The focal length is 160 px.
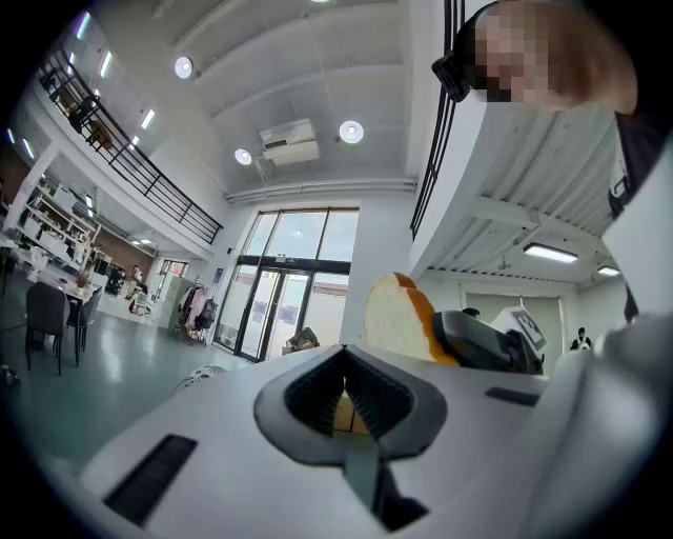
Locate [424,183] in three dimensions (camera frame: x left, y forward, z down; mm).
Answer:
(-1477, 2360, -1454)

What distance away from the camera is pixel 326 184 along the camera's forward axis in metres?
4.06

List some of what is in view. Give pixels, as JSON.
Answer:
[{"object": "ceiling", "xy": [317, 64]}]

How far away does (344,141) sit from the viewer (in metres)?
3.60

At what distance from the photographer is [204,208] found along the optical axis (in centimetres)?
403.0

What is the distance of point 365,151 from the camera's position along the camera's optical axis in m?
3.77

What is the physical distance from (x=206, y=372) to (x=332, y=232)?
3.92 metres

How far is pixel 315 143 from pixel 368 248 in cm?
294.9

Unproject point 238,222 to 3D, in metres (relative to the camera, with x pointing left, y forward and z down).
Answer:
(3.331, 4.704, -1.521)

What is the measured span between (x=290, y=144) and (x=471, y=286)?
5.43 m

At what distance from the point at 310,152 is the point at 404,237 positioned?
322.8cm

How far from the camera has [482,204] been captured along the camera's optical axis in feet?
3.69

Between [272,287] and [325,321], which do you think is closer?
[325,321]

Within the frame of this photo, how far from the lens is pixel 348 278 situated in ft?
12.13

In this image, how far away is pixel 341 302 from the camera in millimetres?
3516

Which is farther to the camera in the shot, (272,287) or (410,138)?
(272,287)

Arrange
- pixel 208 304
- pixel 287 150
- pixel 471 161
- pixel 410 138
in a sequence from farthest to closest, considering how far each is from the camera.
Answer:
pixel 287 150 → pixel 208 304 → pixel 410 138 → pixel 471 161

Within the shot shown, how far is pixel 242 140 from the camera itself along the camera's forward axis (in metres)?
3.55
